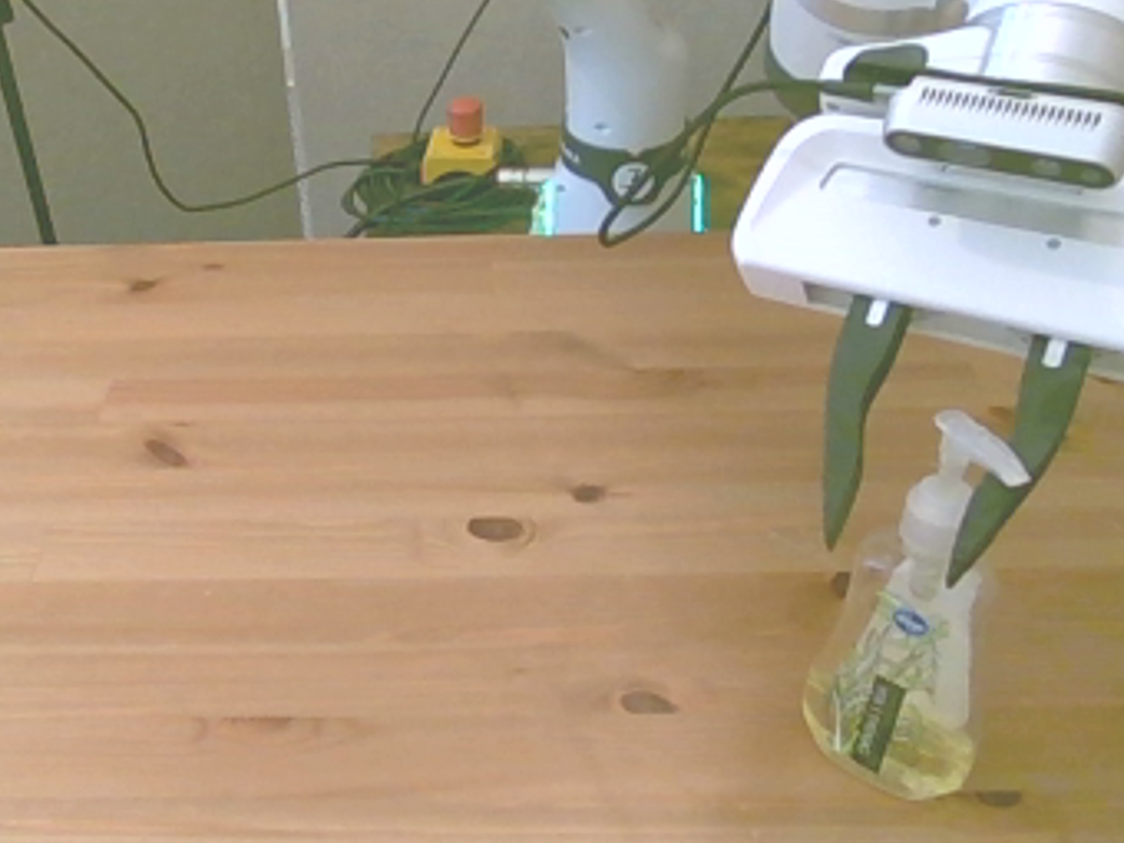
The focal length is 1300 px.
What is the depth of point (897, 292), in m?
0.512
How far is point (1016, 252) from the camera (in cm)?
49.7
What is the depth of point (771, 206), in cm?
54.7
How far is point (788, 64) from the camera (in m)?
0.638
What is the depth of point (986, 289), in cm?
49.5
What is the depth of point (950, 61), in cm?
52.3
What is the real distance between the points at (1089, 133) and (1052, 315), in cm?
7.3
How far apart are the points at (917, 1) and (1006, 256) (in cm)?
12.7
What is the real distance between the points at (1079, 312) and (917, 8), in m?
0.159
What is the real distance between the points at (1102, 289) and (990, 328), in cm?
4.9
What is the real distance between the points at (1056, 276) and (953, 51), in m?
0.102
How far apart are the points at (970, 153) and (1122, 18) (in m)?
0.075
